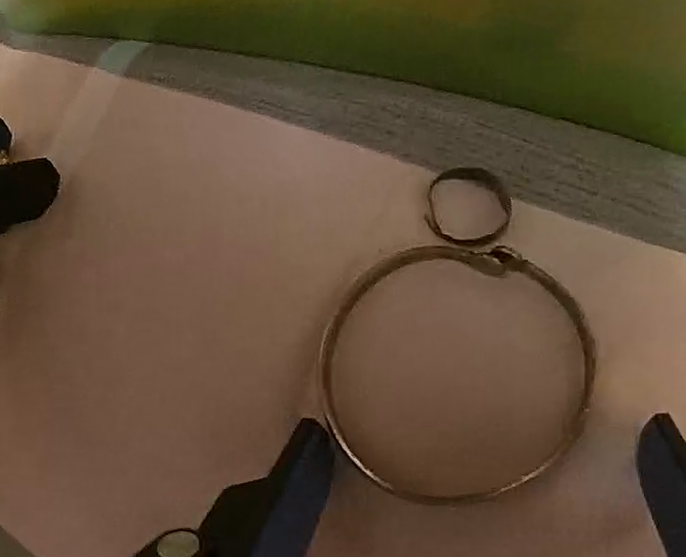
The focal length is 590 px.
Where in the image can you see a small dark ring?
[466, 209]

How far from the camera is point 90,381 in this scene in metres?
0.140

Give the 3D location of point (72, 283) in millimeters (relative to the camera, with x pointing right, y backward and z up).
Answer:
(-76, -152, -1)

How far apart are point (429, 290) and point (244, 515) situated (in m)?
0.069

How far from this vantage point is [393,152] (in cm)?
15.1

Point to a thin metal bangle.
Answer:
(456, 373)

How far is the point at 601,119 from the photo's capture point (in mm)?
140

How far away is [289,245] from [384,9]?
0.062 metres

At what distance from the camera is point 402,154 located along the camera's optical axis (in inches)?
5.91

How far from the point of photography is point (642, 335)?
0.403 ft

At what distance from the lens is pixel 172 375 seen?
13.8cm

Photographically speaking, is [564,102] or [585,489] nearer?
[585,489]

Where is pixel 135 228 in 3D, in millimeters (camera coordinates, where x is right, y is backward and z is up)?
(-57, -155, 13)

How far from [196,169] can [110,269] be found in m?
0.036

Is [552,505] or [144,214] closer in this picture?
[552,505]

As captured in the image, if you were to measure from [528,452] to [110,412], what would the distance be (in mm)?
99

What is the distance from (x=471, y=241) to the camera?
0.453 feet

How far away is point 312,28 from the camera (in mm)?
151
